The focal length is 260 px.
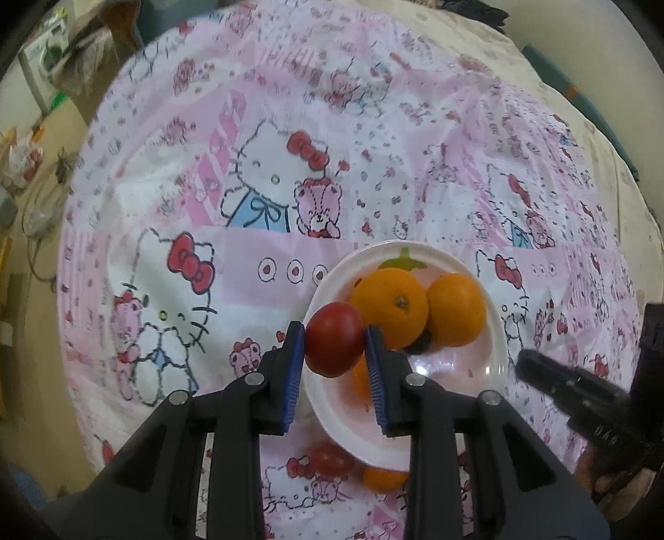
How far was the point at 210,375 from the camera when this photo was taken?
6.19 inches

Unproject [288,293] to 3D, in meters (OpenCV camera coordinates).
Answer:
(-0.034, 0.021, 0.193)

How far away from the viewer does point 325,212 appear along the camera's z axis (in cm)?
22.5

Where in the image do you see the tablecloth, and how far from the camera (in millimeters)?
(291, 125), 248 millimeters

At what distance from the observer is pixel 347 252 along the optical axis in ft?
0.724

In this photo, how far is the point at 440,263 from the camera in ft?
0.761

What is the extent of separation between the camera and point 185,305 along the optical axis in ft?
0.528

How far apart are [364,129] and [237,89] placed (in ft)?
0.520

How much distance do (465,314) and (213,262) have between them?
200mm

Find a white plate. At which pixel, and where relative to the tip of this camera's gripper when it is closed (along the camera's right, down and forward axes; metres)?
(494, 332), offset (0.162, 0.032, 0.084)

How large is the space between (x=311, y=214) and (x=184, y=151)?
140 mm

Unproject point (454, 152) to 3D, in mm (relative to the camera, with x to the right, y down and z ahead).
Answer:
(168, -158, 303)

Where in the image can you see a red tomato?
(334, 339)

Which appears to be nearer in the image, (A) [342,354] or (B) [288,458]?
(A) [342,354]

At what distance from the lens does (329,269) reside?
0.211 m

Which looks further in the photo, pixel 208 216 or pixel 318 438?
pixel 208 216

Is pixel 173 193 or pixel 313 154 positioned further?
pixel 313 154

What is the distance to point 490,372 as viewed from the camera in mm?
198

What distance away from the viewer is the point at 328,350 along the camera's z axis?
0.116m

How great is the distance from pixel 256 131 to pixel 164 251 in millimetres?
155
